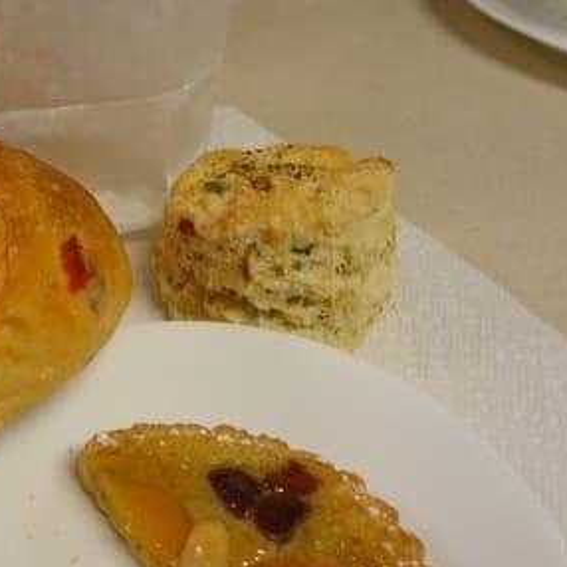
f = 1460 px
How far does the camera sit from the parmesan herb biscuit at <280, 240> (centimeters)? 36.3 cm.
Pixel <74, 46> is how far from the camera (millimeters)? 385 mm.
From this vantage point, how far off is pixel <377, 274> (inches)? 14.8 in.
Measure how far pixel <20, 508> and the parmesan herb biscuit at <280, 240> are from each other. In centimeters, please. 9.5 cm.
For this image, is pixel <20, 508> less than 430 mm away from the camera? Yes.
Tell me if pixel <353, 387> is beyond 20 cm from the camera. Yes.
